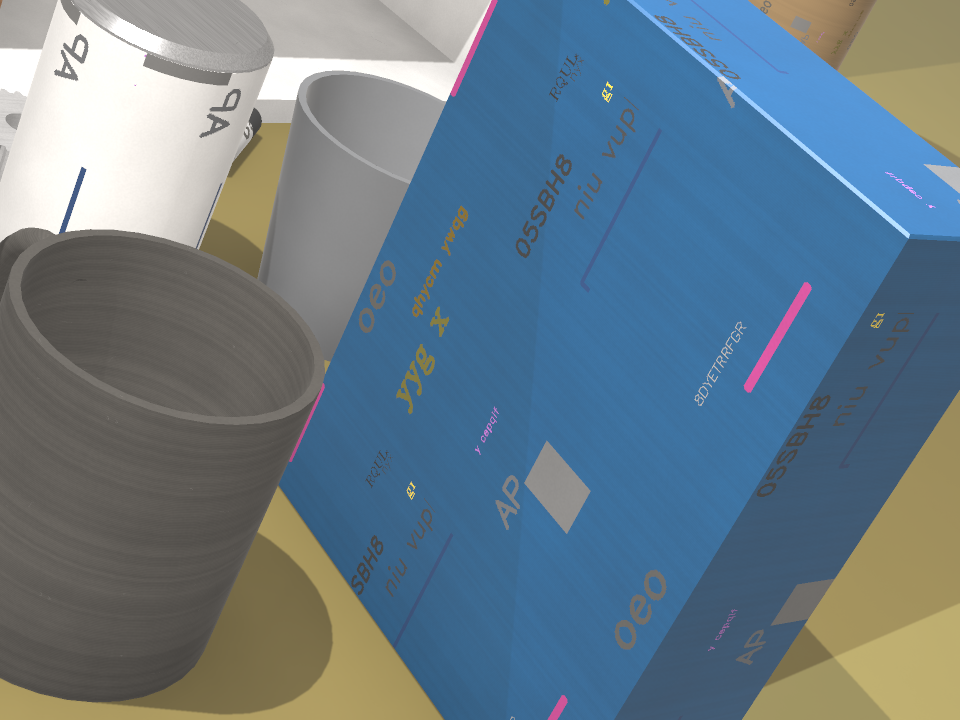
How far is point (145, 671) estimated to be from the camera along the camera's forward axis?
0.480 meters

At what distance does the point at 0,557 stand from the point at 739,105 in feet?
0.721

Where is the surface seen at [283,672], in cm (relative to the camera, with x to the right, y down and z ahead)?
(-5.7, 9.1, 51.8)

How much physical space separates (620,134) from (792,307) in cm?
7.4

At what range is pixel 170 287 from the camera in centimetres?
50.3

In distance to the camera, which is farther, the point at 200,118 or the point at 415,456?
the point at 200,118

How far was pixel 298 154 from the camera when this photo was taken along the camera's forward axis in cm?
64.1

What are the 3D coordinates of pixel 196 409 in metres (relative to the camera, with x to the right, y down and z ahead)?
(-0.083, 0.014, 0.519)

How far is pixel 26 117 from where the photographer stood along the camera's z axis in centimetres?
61.0

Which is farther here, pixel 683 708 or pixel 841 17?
pixel 841 17

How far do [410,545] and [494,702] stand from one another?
0.057 meters

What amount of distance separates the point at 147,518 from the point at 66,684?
6.0 cm

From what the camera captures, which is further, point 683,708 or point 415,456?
point 415,456

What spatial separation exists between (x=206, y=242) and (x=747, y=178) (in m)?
0.323

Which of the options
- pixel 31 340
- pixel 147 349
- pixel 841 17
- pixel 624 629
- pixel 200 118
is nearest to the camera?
pixel 31 340

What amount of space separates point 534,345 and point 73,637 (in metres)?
0.147

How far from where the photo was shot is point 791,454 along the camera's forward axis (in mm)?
436

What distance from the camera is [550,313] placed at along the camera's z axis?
492mm

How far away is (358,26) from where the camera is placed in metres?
0.940

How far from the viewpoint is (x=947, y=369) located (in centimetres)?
45.3

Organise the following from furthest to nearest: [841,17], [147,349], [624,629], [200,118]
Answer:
[841,17], [200,118], [147,349], [624,629]

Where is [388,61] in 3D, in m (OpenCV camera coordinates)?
(-0.047, -0.154, 0.917)

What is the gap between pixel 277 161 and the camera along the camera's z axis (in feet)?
2.612
